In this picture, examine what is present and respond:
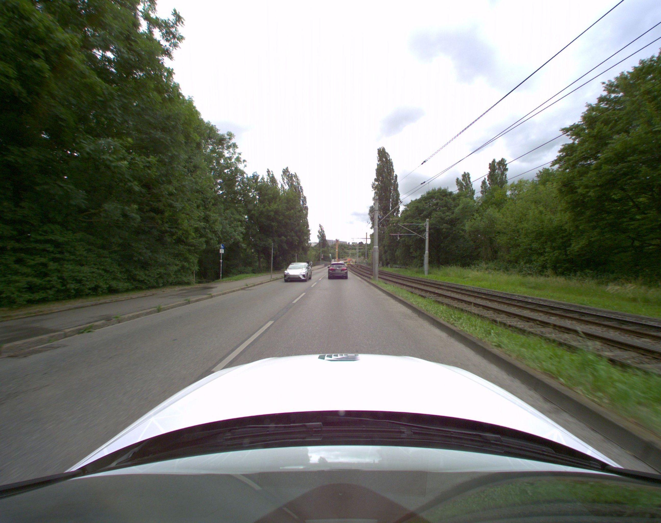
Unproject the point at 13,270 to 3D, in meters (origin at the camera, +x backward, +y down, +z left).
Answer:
(-6.97, 0.30, 9.07)

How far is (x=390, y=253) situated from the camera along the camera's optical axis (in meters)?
60.0

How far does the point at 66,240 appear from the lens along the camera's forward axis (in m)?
7.76

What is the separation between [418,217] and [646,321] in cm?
2852

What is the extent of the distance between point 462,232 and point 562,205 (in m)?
13.7

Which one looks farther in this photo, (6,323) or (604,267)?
(604,267)

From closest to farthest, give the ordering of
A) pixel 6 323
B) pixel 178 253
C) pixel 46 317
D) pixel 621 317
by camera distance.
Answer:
pixel 6 323 → pixel 46 317 → pixel 621 317 → pixel 178 253

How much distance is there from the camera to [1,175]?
6.60 metres

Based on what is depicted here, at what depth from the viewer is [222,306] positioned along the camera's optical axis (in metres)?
8.95

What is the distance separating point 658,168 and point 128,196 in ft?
79.0

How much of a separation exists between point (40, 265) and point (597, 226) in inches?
1068

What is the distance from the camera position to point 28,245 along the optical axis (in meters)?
7.31

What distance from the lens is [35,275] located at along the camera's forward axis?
7346 millimetres

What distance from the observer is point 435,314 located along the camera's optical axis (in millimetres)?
6614

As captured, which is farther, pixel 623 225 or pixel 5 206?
pixel 623 225

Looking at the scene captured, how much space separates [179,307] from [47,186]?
193 inches

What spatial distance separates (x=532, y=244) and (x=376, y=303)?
20204mm

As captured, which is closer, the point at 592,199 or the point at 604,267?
the point at 592,199

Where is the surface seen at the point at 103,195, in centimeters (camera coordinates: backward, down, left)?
(-1130, -289, 1060)

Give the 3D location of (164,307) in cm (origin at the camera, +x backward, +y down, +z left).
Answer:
(-803, 151, 554)

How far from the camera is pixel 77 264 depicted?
28.0 feet

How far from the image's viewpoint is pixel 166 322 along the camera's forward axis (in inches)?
257

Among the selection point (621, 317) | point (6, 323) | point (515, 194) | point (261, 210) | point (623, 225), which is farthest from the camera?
point (515, 194)
